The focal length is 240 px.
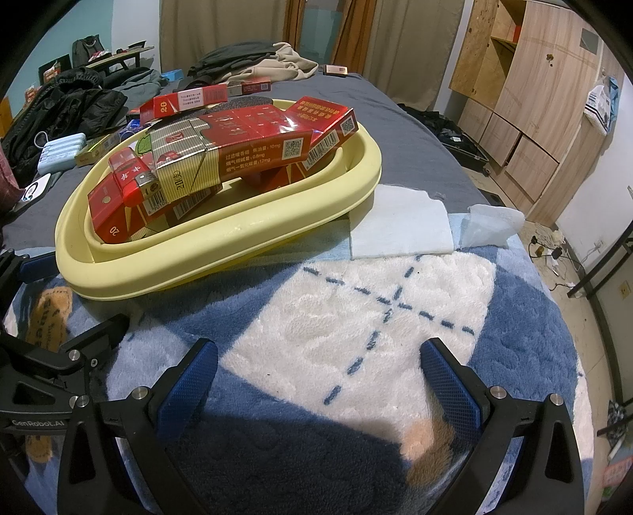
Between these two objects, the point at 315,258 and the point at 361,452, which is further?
the point at 315,258

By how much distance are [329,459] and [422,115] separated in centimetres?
193.0

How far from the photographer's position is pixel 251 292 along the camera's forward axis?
118 millimetres

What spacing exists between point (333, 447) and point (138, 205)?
0.501 feet

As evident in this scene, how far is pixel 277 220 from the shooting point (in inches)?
4.07

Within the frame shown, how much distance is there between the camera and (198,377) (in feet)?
0.262

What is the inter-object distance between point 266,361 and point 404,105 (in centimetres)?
210.3

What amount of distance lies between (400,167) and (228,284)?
180 millimetres

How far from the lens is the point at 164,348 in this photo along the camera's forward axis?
99 mm

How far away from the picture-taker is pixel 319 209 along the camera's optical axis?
0.366 ft

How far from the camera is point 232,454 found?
0.071 metres

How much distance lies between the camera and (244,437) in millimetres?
77

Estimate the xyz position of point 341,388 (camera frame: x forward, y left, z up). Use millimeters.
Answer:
(92, -9, -49)

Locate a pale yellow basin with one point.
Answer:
(222,233)

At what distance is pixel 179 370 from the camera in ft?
0.239

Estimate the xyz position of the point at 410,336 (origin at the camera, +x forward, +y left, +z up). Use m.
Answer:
(0.107, -0.043, -0.032)

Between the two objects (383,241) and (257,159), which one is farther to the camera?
(383,241)

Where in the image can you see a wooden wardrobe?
(534,103)

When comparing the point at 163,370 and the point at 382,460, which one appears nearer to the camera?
the point at 382,460
